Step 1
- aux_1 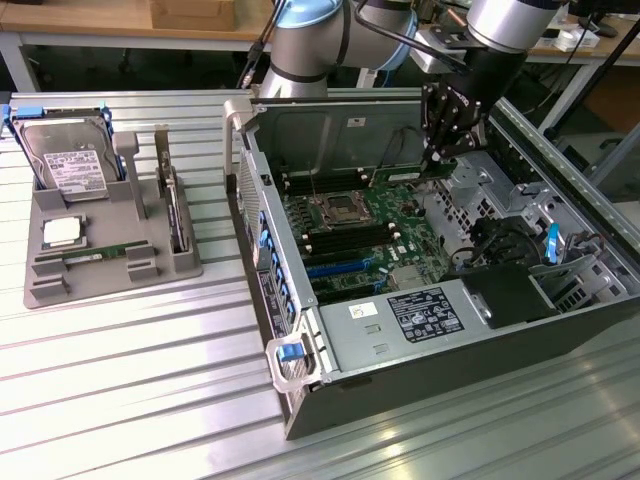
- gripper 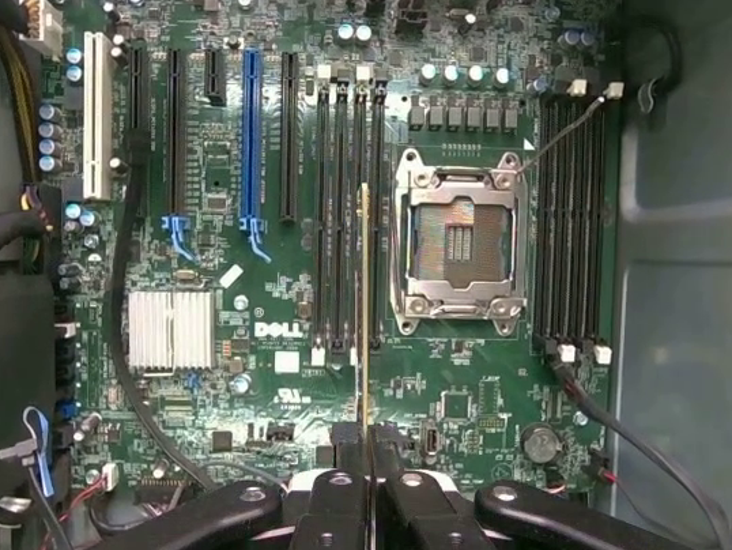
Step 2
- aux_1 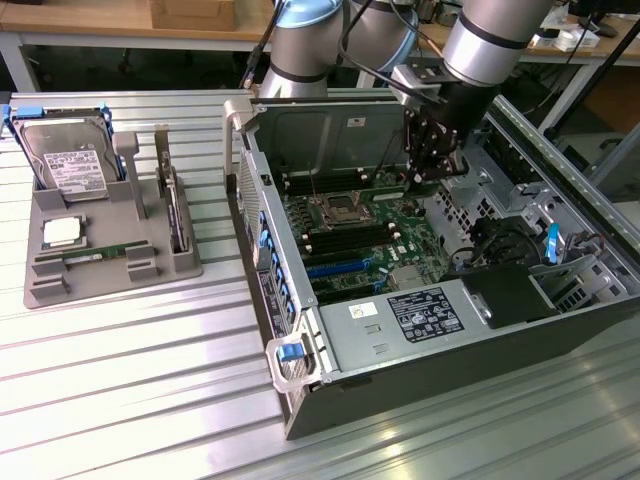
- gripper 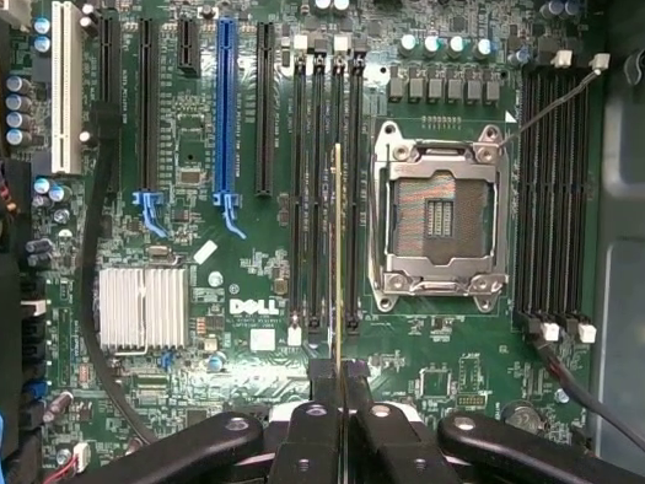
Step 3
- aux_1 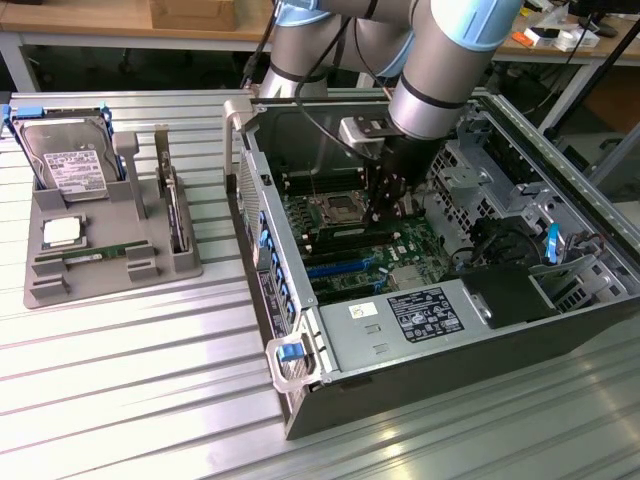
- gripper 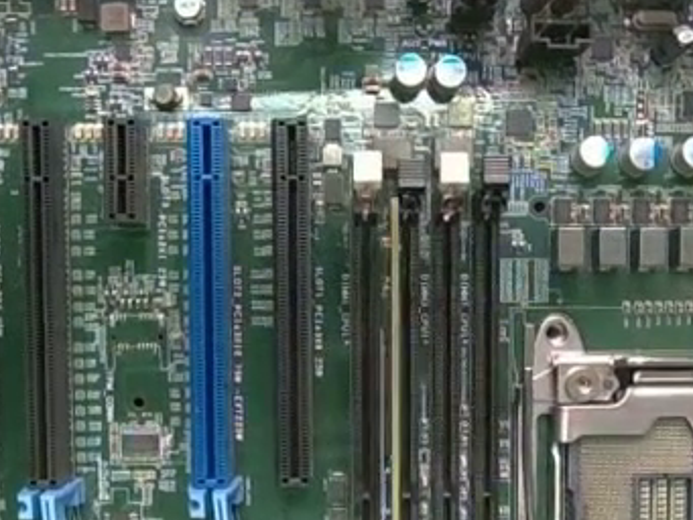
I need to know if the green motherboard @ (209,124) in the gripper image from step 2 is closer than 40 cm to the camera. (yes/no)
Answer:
Yes
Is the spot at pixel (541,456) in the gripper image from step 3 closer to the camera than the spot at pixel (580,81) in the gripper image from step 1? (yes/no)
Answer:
Yes
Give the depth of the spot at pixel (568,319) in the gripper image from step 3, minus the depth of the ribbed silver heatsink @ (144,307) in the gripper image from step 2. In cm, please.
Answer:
-5.2 cm
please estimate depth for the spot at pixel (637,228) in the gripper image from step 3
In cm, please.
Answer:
Roughly 20.3 cm
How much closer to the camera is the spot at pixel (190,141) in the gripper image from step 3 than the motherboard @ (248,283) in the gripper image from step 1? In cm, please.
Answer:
9.9 cm
